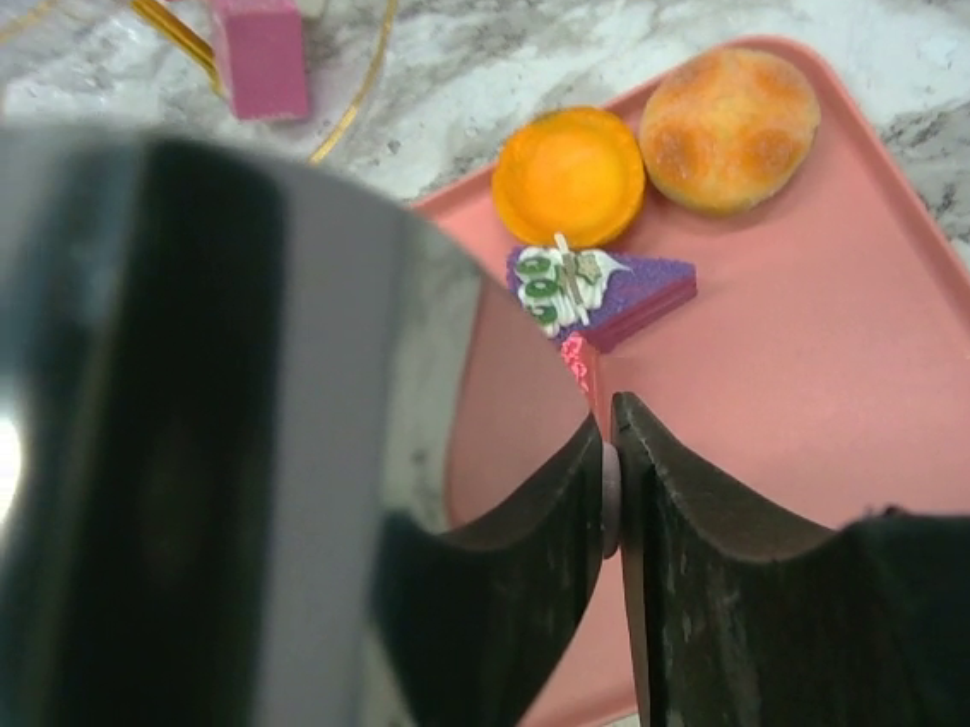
### If a pointer moved straight across the picture from right to left, would it pass the pink cake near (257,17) before the bun?
A: no
B: yes
A: no

### In a copy of this image mirrored left-to-right, is the bun to the left or right of the pink cake?
A: left
B: right
A: left

### Taking the top-left corner as the origin, which would have the maximum y pixel coordinate, the pink cake or the bun?
A: the pink cake
B: the bun
B: the bun

